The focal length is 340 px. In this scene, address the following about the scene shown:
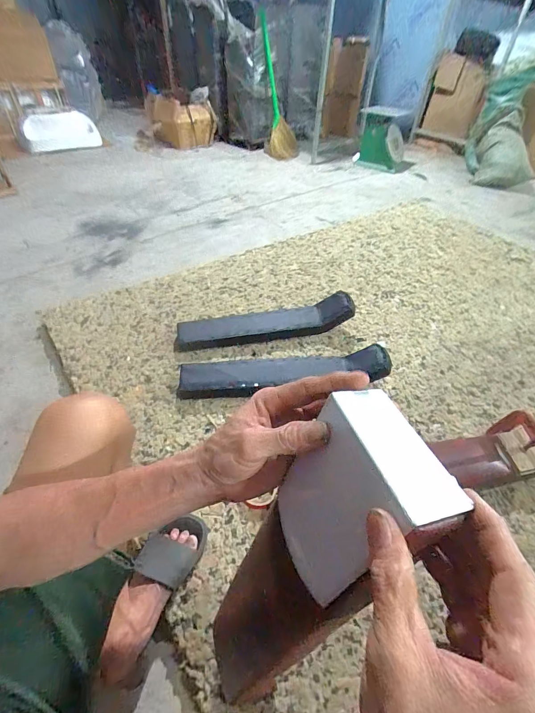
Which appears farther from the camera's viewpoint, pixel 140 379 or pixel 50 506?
pixel 140 379

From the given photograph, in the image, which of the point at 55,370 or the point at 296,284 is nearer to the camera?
the point at 55,370

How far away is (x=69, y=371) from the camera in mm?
1019

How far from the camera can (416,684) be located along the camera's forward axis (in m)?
0.147

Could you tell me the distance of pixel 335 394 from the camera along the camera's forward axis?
23.7 cm

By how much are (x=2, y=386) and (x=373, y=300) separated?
1312 millimetres

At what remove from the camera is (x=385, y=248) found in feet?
5.489

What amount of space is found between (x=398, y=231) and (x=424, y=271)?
402 mm

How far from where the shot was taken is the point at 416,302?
4.394ft

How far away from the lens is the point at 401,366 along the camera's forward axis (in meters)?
1.084

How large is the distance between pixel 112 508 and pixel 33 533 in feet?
0.255

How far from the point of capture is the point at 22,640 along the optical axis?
0.370 m

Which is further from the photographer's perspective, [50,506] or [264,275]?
[264,275]

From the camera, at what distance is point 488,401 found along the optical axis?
0.995 meters

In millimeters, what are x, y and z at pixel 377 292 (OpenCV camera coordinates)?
(453, -265, 1390)

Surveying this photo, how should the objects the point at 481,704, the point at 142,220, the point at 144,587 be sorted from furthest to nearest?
the point at 142,220, the point at 144,587, the point at 481,704

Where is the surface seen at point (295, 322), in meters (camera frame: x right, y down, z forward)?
(0.092, -0.111, 1.120)

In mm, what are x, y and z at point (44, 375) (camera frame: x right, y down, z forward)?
(-702, 61, 1064)

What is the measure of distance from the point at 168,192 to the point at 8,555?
238.7 cm

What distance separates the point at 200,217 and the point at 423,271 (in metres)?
1.244

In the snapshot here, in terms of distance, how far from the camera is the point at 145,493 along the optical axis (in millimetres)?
292

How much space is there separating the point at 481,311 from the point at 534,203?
1538 millimetres

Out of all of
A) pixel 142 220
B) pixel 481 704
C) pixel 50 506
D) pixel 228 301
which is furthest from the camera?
pixel 142 220
